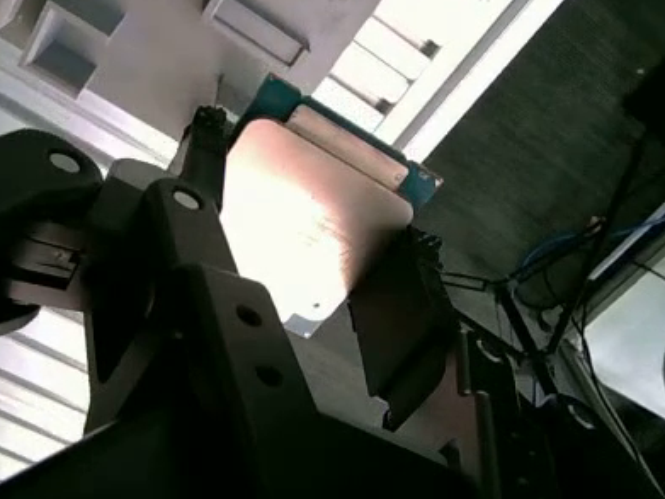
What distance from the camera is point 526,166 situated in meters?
1.384

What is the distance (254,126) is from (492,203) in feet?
4.394

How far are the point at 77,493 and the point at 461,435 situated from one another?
0.185 ft

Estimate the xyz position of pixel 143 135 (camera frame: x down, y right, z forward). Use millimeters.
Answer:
(-68, -112, 390)

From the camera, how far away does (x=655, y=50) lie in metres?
1.272

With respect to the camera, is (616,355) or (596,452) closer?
(596,452)

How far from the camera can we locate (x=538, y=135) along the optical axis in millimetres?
1348

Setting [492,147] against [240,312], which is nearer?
[240,312]

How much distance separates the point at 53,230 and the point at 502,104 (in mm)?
1289

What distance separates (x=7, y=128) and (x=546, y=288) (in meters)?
1.286

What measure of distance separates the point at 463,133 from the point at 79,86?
108.0 cm

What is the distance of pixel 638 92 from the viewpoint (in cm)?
130.4

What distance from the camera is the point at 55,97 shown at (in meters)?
0.372

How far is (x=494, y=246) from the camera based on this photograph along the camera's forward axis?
1.484 m

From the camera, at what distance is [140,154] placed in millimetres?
397

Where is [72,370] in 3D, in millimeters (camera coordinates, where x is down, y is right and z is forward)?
(90, -193, 482)

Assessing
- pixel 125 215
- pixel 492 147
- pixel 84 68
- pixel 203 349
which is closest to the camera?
pixel 203 349

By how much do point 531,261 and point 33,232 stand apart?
1463mm

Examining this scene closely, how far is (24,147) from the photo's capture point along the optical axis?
9.9cm

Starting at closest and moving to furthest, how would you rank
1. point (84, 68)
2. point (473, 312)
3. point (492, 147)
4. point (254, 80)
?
1. point (84, 68)
2. point (254, 80)
3. point (492, 147)
4. point (473, 312)

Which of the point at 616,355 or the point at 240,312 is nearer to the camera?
the point at 240,312

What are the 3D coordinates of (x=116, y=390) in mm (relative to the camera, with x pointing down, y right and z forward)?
(20, -31, 93)

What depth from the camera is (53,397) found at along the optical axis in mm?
494
